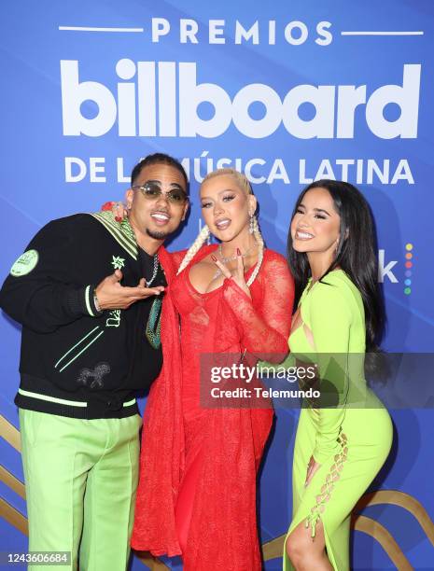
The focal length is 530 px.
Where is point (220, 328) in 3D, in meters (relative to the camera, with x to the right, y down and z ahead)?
(0.01, 0.16, 2.02)

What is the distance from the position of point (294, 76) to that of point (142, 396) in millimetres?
1680

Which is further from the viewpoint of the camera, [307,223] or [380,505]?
[380,505]

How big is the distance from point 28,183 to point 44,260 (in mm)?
672

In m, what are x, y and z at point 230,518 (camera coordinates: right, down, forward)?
(0.05, 0.90, 2.06)

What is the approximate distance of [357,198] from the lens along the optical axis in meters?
1.96

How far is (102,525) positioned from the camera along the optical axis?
2180 millimetres

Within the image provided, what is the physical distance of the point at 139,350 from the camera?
2.10 meters

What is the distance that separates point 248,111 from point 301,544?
179cm

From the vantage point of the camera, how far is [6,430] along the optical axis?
2.61m

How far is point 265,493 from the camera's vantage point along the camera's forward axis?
2713 mm

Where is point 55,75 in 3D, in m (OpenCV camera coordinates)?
(-0.72, -0.93, 2.37)

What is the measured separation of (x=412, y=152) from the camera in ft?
8.09

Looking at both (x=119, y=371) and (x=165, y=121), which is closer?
(x=119, y=371)

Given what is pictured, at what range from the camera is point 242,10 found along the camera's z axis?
234 centimetres

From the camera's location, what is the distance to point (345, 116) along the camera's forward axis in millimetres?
2424

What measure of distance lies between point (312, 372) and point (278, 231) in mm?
764

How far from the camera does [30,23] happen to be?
7.68 feet

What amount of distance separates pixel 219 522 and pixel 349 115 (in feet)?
5.99

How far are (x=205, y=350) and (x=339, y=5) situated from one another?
63.8 inches

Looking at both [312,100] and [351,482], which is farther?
[312,100]
